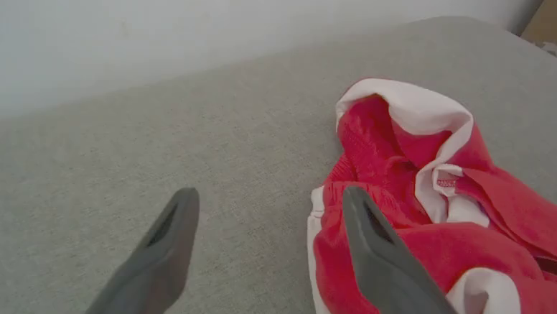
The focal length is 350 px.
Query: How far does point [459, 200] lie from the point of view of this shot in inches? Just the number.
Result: 8.6
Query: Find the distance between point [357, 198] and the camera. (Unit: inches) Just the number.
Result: 3.6
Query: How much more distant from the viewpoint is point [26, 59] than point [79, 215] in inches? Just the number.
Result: 6.5
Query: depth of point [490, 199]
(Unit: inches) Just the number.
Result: 8.1
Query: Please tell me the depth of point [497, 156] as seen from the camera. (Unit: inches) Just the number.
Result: 11.7
